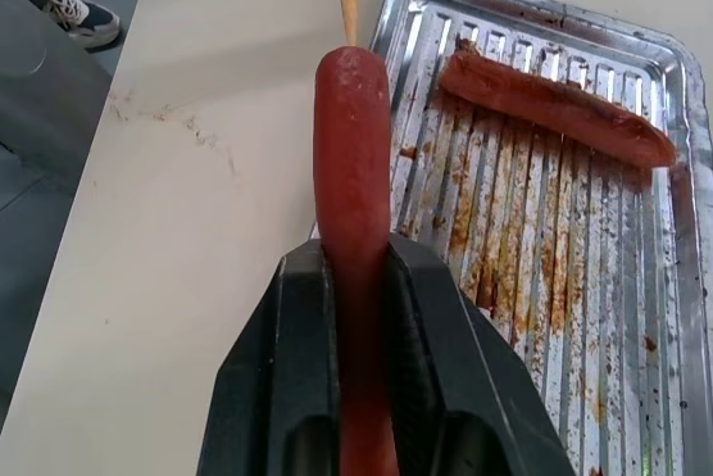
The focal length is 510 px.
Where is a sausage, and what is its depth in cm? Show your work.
Location: (562, 108)
Opposite edges: (448, 63), (675, 158)
Span in pixels = √((675 − 448)² + (158 − 63)²) = 246 px
Actual span ≈ 9.6 cm
Depth = focal length × actual span ÷ span in pixels = 510 × 9.6 ÷ 246 = 19.9 cm
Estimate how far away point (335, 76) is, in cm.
9.2
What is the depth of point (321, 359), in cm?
6.1
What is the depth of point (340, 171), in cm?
8.8
